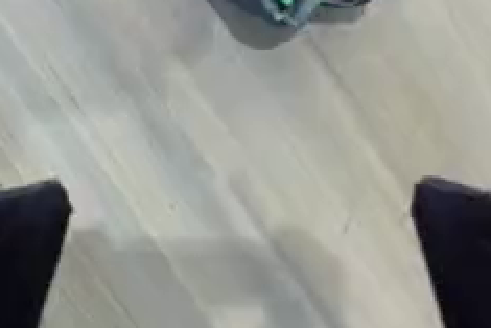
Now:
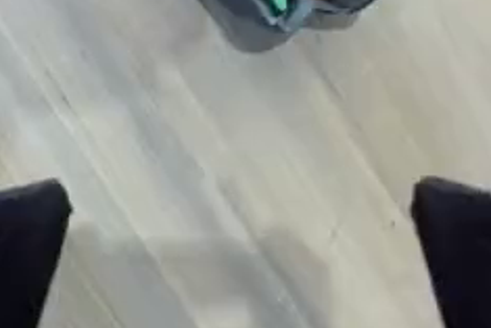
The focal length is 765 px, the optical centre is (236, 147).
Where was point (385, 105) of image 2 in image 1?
[394, 98]
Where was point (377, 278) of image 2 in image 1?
[390, 272]
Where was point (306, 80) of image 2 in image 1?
[313, 75]
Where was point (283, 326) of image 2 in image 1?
[296, 322]
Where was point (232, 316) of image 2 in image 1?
[246, 314]
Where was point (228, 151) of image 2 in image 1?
[237, 148]
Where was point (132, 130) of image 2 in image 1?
[141, 129]
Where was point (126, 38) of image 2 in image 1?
[132, 37]
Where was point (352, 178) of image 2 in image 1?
[362, 172]
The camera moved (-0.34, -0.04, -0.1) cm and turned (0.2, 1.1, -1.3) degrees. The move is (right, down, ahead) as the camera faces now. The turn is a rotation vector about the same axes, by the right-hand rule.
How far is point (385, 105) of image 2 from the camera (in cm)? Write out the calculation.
In image 1: (394, 98)
Lens distortion: small
With the camera's turn undone = (394, 98) rotated by (-0.2, -1.1, 1.3) degrees = (380, 104)
Disparity in x = 380 - 385 = -5 px, too small to triangulate
Depth ≈ 48.3 cm
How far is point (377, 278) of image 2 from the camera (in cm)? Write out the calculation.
In image 1: (390, 272)
Lens distortion: small
With the camera's turn undone = (390, 272) rotated by (-0.2, -1.1, 1.3) degrees = (372, 278)
Disparity in x = 372 - 377 = -5 px, too small to triangulate
Depth ≈ 48.0 cm
